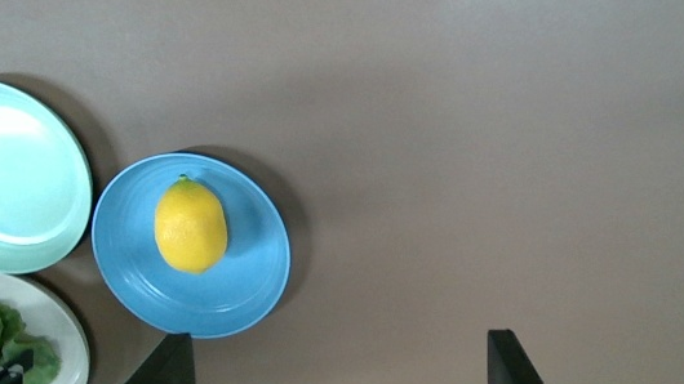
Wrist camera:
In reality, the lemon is 8 cm wide.
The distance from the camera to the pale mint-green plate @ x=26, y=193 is 50 cm.
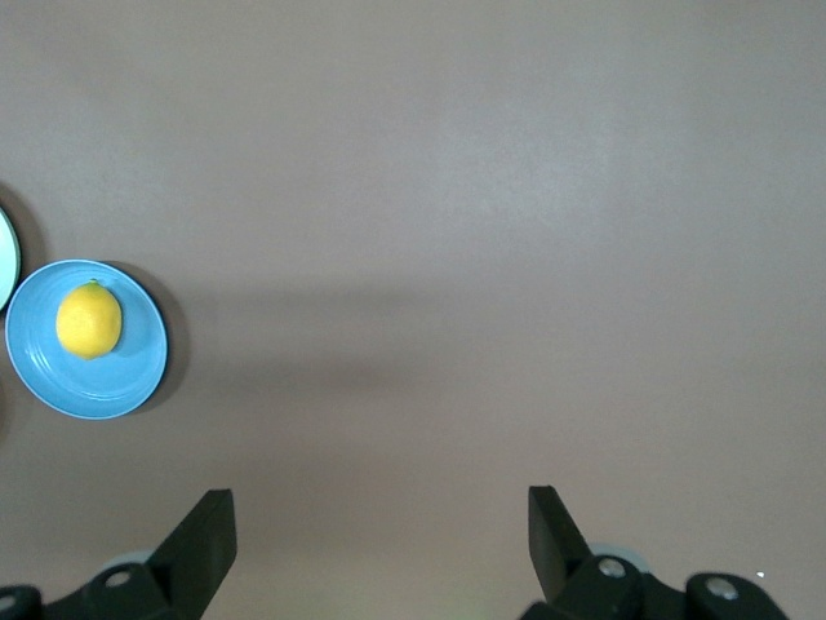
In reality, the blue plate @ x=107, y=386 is 20 cm wide.
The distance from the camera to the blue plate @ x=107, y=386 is 62 cm.
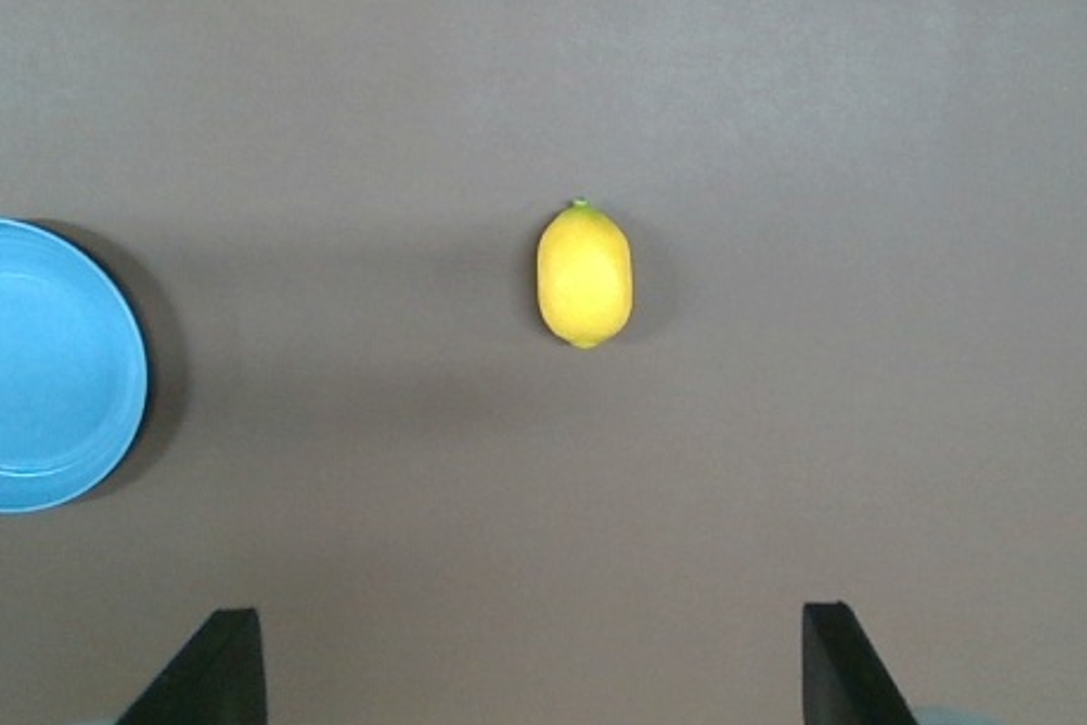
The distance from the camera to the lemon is 55 cm.
